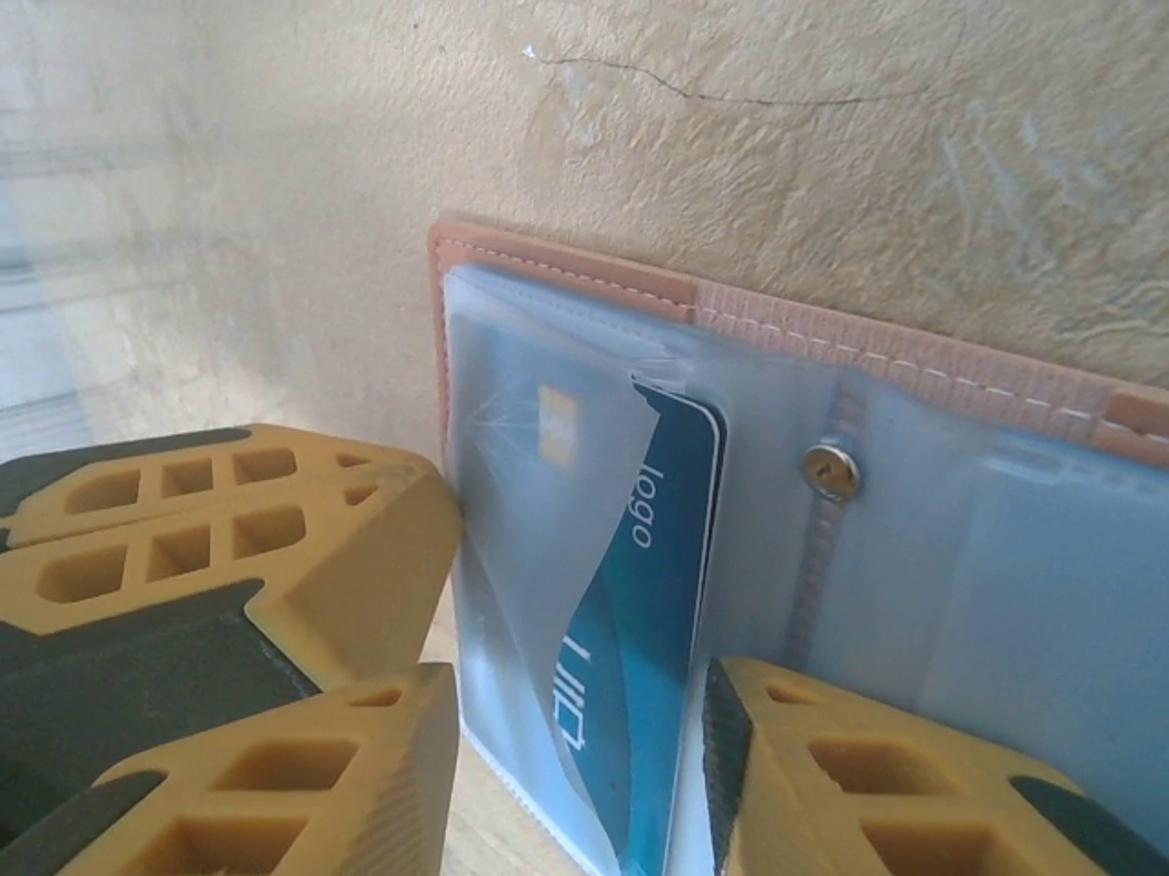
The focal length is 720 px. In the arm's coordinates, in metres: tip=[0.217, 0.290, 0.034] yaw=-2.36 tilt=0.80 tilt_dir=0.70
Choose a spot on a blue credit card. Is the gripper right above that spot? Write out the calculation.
Blue credit card: at (618, 688)
Going straight down, the gripper lands at: (648, 649)
Gap right in the picture ≈ -0.005 m
Gap up in the picture ≈ -0.011 m
Picture right, in the arm's axes = (cos(yaw), sin(yaw)) = (cos(-2.36), sin(-2.36)) = (-0.710, -0.704)
Picture up, in the arm's axes = (-sin(yaw), cos(yaw)) = (0.704, -0.710)
Move = gap right · picture right + gap up · picture up = -0.005 · (-0.710, -0.704) + (-0.011) · (0.704, -0.710) = (-0.004, 0.011) m
Target = tip + move = (0.217, 0.290) + (-0.004, 0.011) = (0.213, 0.301) m
Distance to move = √((-0.004)² + 0.011²) = 0.012 m
Lined up (within 0.02 m)? 0.012 < 0.02, so yes
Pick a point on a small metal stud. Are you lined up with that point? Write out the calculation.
Small metal stud: at (830, 469)
Going straight down, the gripper lands at: (648, 649)
Gap right in the picture ≈ 0.020 m
Gap up in the picture ≈ 0.033 m
Picture right, in the arm's axes = (cos(yaw), sin(yaw)) = (cos(-2.36), sin(-2.36)) = (-0.710, -0.704)
Picture up, in the arm's axes = (-sin(yaw), cos(yaw)) = (0.704, -0.710)
Move = gap right · picture right + gap up · picture up = 0.020 · (-0.710, -0.704) + 0.033 · (0.704, -0.710) = (0.009, -0.038) m
Target = tip + move = (0.217, 0.290) + (0.009, -0.038) = (0.226, 0.252) m
Distance to move = √(0.009² + (-0.038)²) = 0.039 m
Lined up (within 0.02 m)? 0.039 ≥ 0.02, so no
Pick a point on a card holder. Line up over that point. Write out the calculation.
Card holder: at (983, 592)
Going straight down, the gripper lands at: (648, 649)
Gap right in the picture ≈ 0.037 m
Gap up in the picture ≈ 0.026 m
Picture right, in the arm's axes = (cos(yaw), sin(yaw)) = (cos(-2.36), sin(-2.36)) = (-0.710, -0.704)
Picture up, in the arm's axes = (-sin(yaw), cos(yaw)) = (0.704, -0.710)
Move = gap right · picture right + gap up · picture up = 0.037 · (-0.710, -0.704) + 0.026 · (0.704, -0.710) = (-0.008, -0.045) m
Target = tip + move = (0.217, 0.290) + (-0.008, -0.045) = (0.209, 0.245) m
Distance to move = √((-0.008)² + (-0.045)²) = 0.046 m
Lined up to begin with (within 0.02 m)? 0.046 ≥ 0.02, so no
